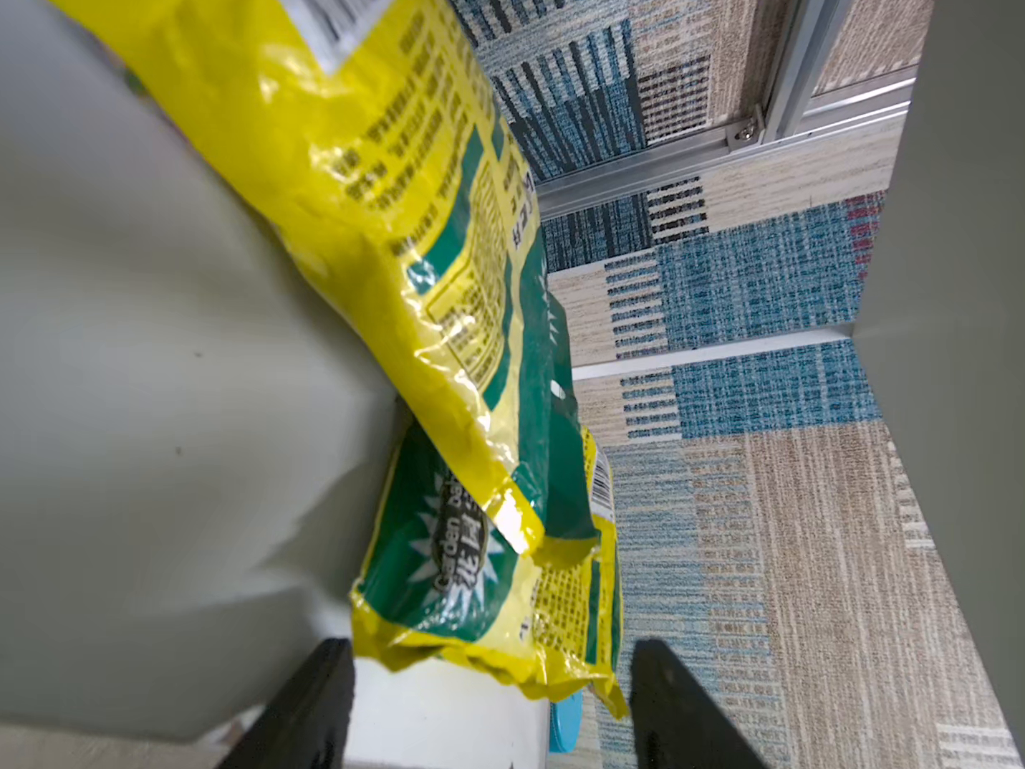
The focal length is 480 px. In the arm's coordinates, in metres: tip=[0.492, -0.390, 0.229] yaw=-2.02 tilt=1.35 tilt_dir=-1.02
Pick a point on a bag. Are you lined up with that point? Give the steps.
Bag: at (320, 81)
Spot straight below the gripper: (386, 663)
Error right in the picture ≈ -0.071 m
Error up in the picture ≈ 0.068 m
Picture right, in the arm's axes = (cos(yaw), sin(yaw)) = (cos(-2.02), sin(-2.02)) = (-0.434, -0.901)
Picture up, in the arm's axes = (-sin(yaw), cos(yaw)) = (0.901, -0.434)
Move = error right × picture right + error up × picture up = -0.071 × (-0.434, -0.901) + 0.068 × (0.901, -0.434) = (0.092, 0.034) m
Target = tip + move = (0.492, -0.390) + (0.092, 0.034) = (0.584, -0.356) m
Length of the move = √(0.092² + 0.034²) = 0.098 m
Lined up (within 0.02 m)? 0.098 ≥ 0.02, so no
